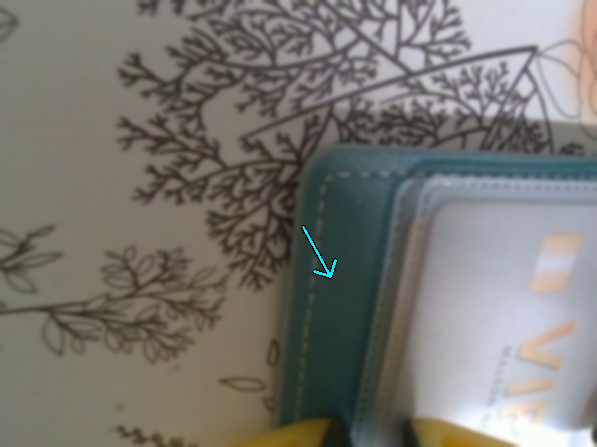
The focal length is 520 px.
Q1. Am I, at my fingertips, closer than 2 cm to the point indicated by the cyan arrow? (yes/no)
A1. No

